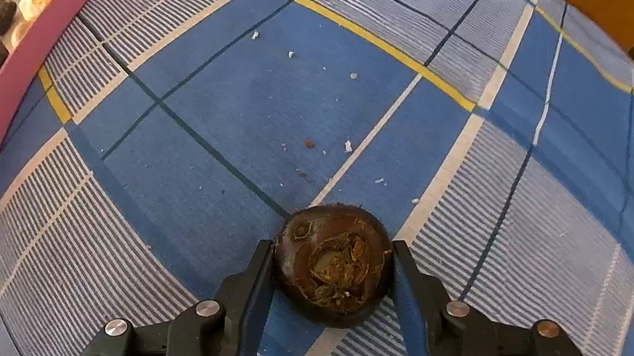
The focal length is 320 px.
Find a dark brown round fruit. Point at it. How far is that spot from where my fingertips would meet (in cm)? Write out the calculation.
Where the fingertips would meet: at (334, 250), depth: about 12.9 cm
Dark brown round fruit: at (333, 253), depth: about 10.1 cm
Ahead = object depth - fingertip depth = 10.1 - 12.9 = -2.8 cm
Right of the fingertips: about 0.0 cm
Down from the fingertips: about -0.7 cm
Straight-line distance = sqrt(ahead^2 + right^2 + down^2) = sqrt((-2.8)^2 + 0.0^2 + (-0.7)^2) = 2.9 cm
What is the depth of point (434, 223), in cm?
13.2
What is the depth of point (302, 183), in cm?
13.5
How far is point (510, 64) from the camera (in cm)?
17.8
